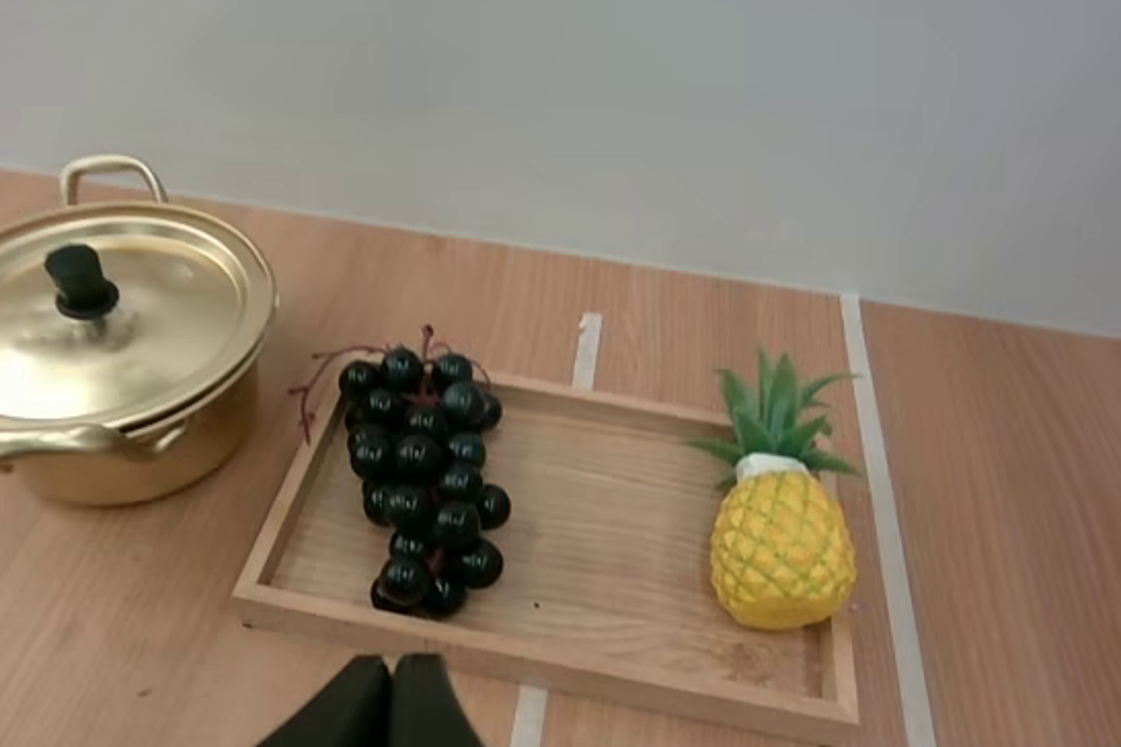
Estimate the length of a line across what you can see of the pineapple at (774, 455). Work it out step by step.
Physical span ≈ 12.6 cm
Endpoints: (766, 357), (789, 627)
Apparent span = √((789 − 766)² + (627 − 357)²) = 271 px
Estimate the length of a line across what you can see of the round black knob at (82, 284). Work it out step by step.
Physical span ≈ 3.3 cm
Endpoints: (69, 244), (94, 318)
Apparent span = √((94 − 69)² + (318 − 244)²) = 78 px
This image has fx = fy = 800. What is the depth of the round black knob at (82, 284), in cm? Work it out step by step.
Distance from the camera = focal length × physical span / apparent span = 800 × 3.3 / 78 = 33.8 cm
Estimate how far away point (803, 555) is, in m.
0.313
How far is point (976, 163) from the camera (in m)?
0.441
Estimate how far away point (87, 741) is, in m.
0.318
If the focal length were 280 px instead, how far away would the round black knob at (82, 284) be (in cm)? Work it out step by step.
Distance from the camera = focal length × physical span / apparent span = 280 × 3.3 / 78 = 11.8 cm
